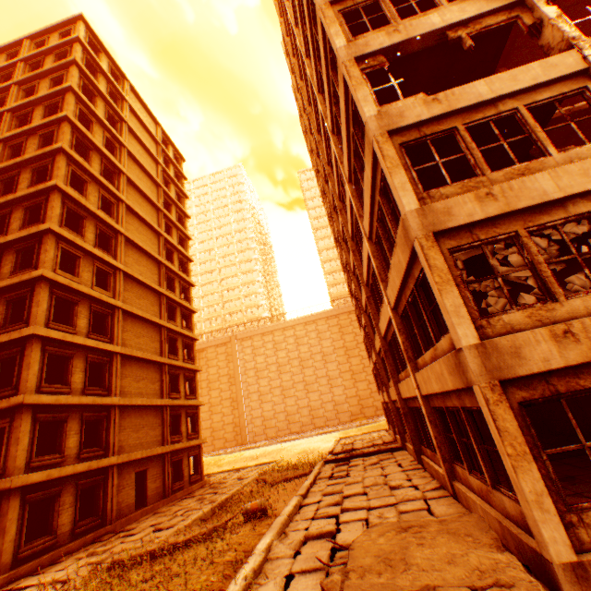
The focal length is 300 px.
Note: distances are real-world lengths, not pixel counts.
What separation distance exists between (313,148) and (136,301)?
20119 millimetres

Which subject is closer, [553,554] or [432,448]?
[553,554]

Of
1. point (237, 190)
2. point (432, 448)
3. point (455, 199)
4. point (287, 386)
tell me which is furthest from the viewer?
point (237, 190)

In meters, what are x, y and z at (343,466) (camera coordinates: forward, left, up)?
(16.20, -2.61, -9.39)

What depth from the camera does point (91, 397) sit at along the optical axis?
15.7 meters

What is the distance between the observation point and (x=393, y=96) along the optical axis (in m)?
9.95

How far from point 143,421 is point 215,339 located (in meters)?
36.1

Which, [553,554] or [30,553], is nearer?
[553,554]

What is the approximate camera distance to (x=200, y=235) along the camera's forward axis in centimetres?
7656

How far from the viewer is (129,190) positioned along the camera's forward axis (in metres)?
24.8

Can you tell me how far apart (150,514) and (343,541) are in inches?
609

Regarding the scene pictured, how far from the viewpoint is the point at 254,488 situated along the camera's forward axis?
60.0 feet

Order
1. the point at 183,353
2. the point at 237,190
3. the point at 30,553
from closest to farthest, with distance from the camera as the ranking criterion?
the point at 30,553, the point at 183,353, the point at 237,190

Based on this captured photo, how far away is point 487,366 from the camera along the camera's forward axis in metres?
5.05

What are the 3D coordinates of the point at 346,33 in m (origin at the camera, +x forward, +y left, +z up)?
(8.98, -1.56, 7.96)

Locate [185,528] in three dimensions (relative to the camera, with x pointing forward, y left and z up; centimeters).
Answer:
(1262, 471, -996)

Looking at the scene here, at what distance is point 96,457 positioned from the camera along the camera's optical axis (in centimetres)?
1552

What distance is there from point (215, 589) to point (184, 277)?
26.7m

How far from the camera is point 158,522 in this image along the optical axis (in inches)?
575

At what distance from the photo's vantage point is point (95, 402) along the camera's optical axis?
15.9 metres

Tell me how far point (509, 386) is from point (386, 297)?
601 centimetres

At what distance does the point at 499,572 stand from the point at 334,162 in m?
16.0

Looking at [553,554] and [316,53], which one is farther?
[316,53]
